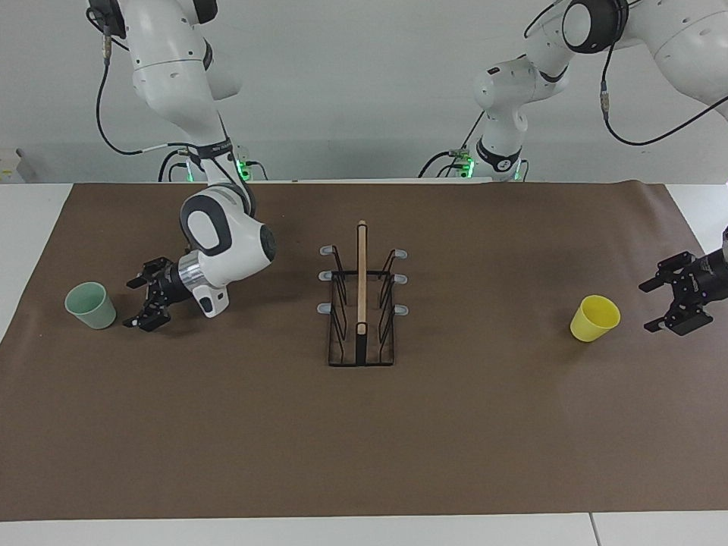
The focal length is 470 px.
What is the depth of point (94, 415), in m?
0.874
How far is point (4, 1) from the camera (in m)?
1.420
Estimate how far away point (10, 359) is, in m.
0.932
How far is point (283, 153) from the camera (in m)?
1.943
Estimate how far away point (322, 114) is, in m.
1.798
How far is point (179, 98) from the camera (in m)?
0.753
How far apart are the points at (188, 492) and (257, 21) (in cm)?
137.8
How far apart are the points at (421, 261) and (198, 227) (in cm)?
51.7
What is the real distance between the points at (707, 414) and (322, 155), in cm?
154.8
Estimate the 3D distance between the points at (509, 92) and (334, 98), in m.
0.817
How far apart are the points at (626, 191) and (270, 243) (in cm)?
97.3
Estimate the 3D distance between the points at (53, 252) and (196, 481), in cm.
65.8
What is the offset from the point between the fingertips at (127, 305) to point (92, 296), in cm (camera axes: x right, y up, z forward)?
-8.1, 1.6, 1.8
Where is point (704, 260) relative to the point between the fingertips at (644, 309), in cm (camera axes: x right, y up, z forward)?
3.2, 8.7, -10.7
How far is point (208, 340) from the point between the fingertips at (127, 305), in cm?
17.6
